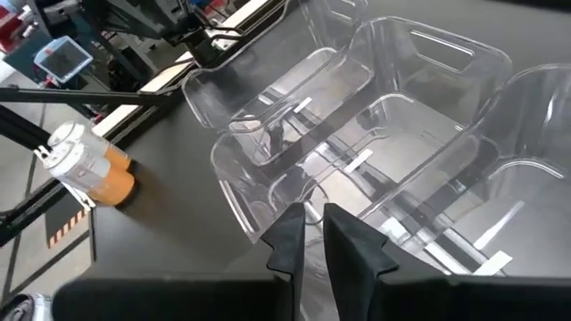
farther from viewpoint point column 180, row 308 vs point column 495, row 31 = point column 495, row 31
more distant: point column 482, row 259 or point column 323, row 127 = point column 323, row 127
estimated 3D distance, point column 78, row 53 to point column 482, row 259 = 2.799 m
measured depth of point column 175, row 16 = 0.531 m
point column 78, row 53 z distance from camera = 2.211 m
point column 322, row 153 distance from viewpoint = 0.389 m
